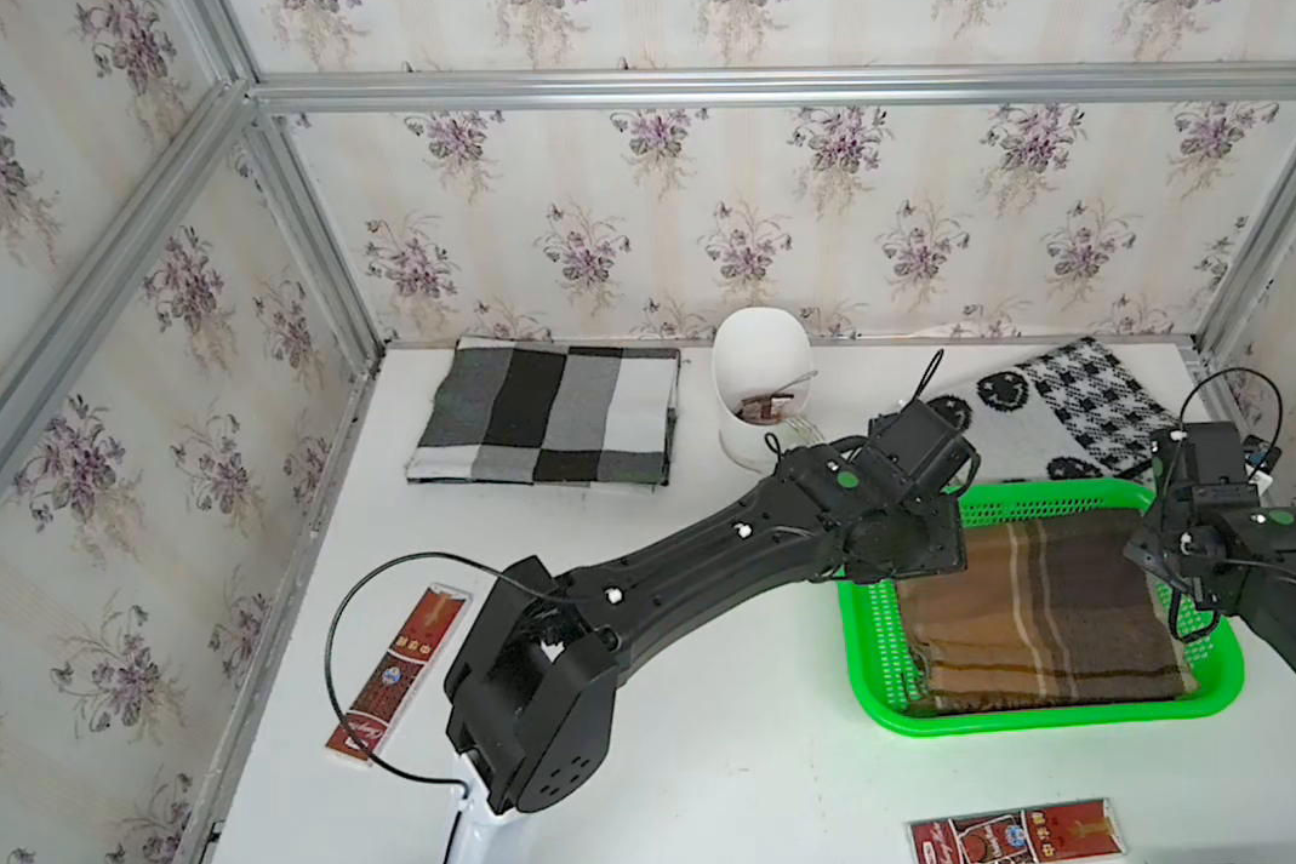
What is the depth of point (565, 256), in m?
1.163
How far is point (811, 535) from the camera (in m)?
0.581
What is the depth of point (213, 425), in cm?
94.1
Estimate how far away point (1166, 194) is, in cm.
110.8
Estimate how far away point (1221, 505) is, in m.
0.654
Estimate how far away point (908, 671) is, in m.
0.925
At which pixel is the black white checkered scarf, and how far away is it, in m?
(504, 412), 1.122 m
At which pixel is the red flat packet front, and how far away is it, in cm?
(1073, 830), 80.9 cm
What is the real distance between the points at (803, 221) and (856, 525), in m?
0.625
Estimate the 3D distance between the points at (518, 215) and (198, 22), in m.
0.372
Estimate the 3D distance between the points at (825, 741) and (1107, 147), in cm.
75.8
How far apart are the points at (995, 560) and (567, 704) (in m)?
0.606
